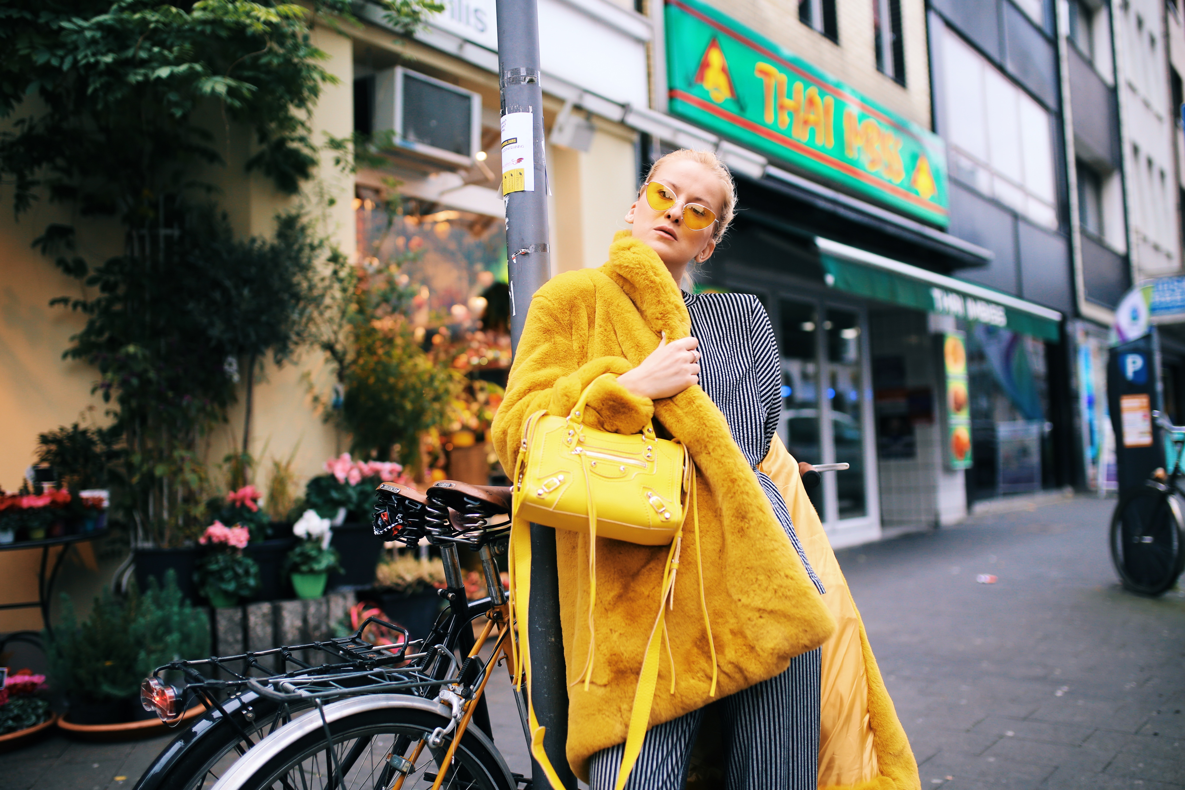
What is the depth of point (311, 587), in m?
3.926
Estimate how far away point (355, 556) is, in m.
4.137
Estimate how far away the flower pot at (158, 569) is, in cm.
371.5
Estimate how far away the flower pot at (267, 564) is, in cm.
390.8
